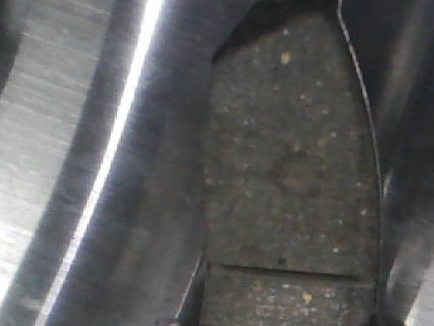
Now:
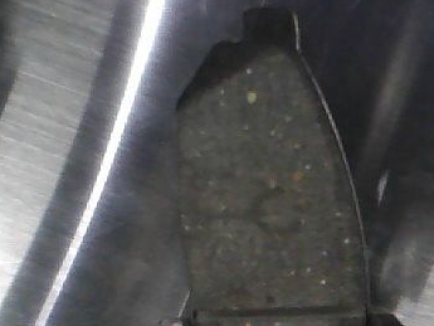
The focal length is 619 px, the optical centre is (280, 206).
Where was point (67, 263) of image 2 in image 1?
[72, 233]
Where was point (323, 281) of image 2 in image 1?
[336, 249]
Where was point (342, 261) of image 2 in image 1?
[357, 231]
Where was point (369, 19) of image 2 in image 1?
out of view
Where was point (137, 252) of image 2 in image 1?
[141, 220]
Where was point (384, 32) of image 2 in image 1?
out of view
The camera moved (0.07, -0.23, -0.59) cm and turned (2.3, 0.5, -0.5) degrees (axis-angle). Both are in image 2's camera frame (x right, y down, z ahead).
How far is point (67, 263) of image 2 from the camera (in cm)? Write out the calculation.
In image 1: (72, 233)
Lens distortion: small
Without the rotation = (72, 233) rotated by (-2.3, -0.5, 0.5) degrees = (65, 256)
Shift in y = 256 - 263 = -7 px, too small to triangulate
Depth by eye: about 14.1 cm
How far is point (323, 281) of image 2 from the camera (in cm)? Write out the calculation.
In image 1: (336, 249)
Lens distortion: small
Without the rotation = (336, 249) rotated by (-2.3, -0.5, 0.5) degrees = (330, 274)
Shift in x = 330 - 323 = 7 px, too small to triangulate
Depth by eye: about 11.5 cm
